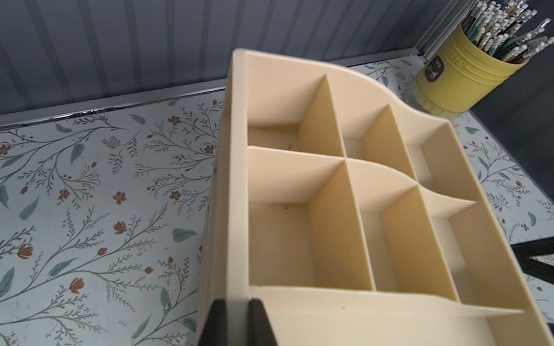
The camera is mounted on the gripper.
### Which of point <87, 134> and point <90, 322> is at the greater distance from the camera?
point <87, 134>

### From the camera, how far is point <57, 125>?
approx. 15.0 inches

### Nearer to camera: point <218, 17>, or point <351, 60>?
point <218, 17>

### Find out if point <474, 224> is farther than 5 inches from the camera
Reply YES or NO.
YES

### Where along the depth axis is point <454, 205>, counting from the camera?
approx. 8.2 inches

